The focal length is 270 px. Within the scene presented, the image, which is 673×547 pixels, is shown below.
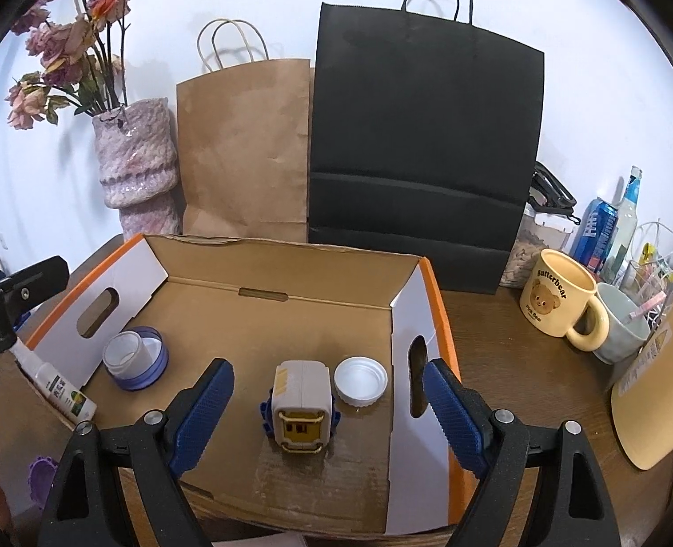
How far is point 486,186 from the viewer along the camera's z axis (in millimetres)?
255

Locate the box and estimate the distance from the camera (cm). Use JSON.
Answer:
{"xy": [440, 321], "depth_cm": 17.5}

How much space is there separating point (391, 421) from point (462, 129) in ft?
0.90

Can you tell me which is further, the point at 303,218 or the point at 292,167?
the point at 303,218

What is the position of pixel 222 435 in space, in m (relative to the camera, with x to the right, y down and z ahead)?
(-0.082, 0.116, 0.159)

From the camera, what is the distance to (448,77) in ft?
0.66

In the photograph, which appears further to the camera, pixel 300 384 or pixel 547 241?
pixel 547 241

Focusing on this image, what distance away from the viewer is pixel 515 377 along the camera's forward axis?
0.21 meters

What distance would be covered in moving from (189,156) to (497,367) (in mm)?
458

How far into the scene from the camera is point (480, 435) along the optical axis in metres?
0.06

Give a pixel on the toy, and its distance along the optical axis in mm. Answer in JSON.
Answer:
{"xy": [302, 406], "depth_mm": 129}

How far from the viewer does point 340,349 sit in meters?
0.24

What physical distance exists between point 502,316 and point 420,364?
18.0 centimetres

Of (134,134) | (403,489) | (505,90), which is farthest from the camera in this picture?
(134,134)

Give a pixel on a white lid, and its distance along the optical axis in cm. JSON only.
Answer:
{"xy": [361, 380], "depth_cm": 19.2}

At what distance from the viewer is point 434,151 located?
0.25 meters

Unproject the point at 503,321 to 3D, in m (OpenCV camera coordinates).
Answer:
(0.200, 0.055, 0.278)

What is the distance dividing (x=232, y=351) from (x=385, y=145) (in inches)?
9.67

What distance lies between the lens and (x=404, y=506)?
0.359 ft

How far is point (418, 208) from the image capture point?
11.02 inches
